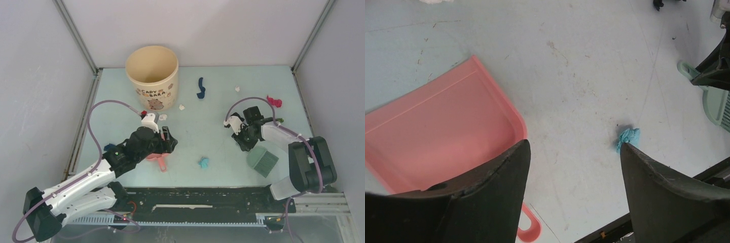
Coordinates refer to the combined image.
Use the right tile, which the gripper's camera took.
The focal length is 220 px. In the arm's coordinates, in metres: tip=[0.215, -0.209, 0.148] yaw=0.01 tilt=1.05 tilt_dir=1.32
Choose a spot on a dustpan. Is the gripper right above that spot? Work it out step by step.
Dustpan: pixel (436, 131)
Spot straight below the gripper: (529, 148)
Error right in the image ≈ -0.104 m
Error up in the image ≈ 0.018 m
Image right, in the arm's axes = (cos(yaw), sin(yaw)) = (cos(0.01), sin(0.01)) = (1.000, 0.010)
Image up, in the arm's axes = (-sin(yaw), cos(yaw)) = (-0.010, 1.000)
Move = error right × image right + error up × image up = -0.104 × (1.000, 0.010) + 0.018 × (-0.010, 1.000) = (-0.104, 0.017) m
Goal = tip + move = (0.215, -0.209) + (-0.104, 0.017) = (0.111, -0.192) m
Distance to move = √((-0.104)² + 0.017²) = 0.105 m
Lined up (within 0.02 m)? 0.105 ≥ 0.02, so no
